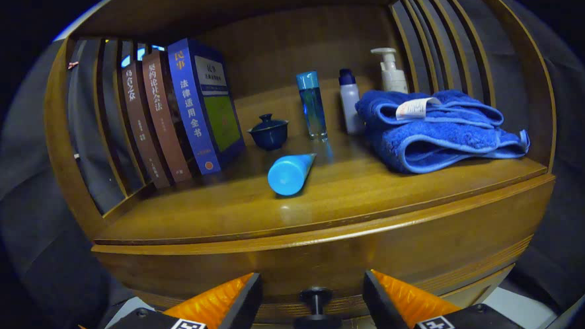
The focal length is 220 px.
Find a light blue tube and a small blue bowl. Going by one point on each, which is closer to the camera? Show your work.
Light blue tube: pixel (290, 168), depth ~ 17.6 cm
Small blue bowl: pixel (267, 132), depth ~ 33.8 cm
Comparison: 17.6 < 33.8
Answer: light blue tube
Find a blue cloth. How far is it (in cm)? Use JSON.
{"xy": [420, 145], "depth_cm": 17.7}
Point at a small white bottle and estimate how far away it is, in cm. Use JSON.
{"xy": [349, 91], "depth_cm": 32.7}
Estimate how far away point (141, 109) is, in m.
0.24
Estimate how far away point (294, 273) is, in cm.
14.0
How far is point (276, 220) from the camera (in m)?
0.15
